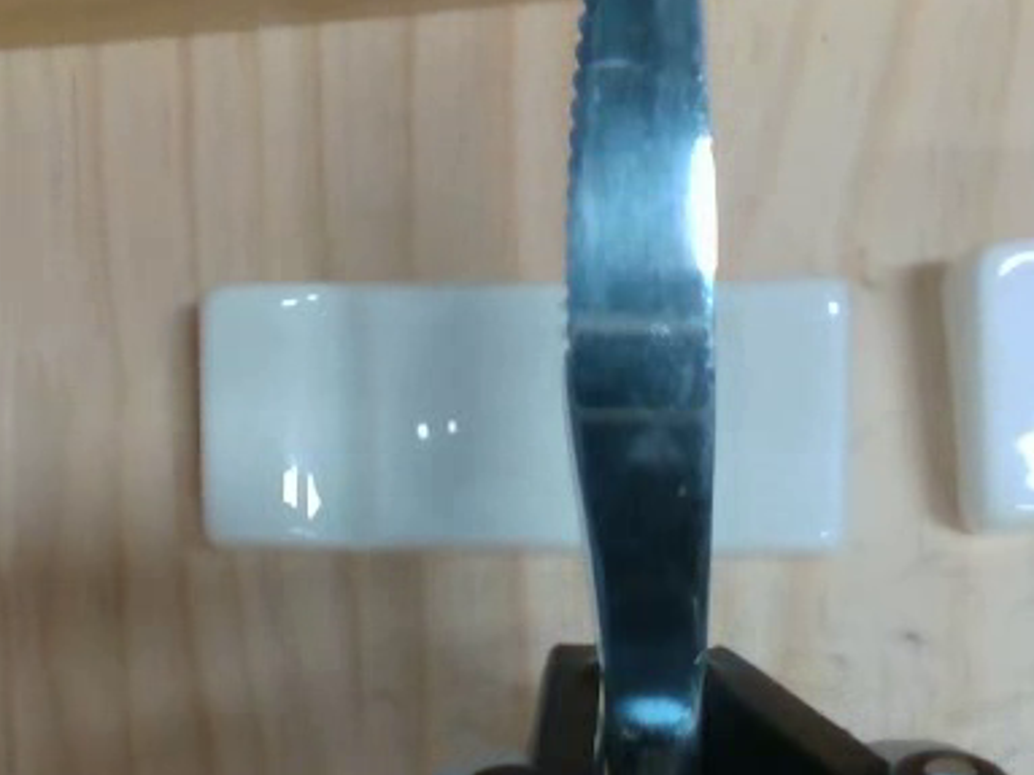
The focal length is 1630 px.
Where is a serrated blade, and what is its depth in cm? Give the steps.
Position in the image: (643, 217)
Edges: (573, 440), (711, 440)
Size in pixels = 711 - 573 = 138 px
True size ≈ 1.3 cm
Distance from the camera = focal length · true size / size in pixels = 1630 · 1.3 / 138 = 15.4 cm
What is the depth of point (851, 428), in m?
0.265
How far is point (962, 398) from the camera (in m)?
0.258
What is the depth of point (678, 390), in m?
0.150
